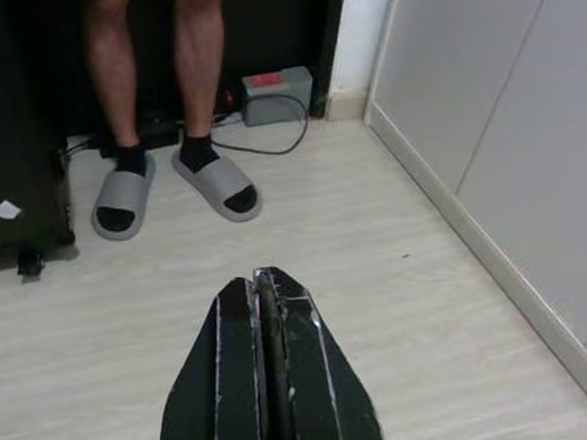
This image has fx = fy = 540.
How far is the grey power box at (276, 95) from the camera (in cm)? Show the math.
Physical size ≈ 16.0 cm
Endpoints: (246, 99), (310, 91)
Size in pixels = sqrt((310 - 246)^2 + (99 - 91)^2) = 64 px
Depth = focal length * physical size / size in pixels = 540 * 16.0 / 64 = 135.0 cm
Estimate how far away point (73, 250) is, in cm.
110.7
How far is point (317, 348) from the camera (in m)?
0.079
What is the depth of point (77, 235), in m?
1.133
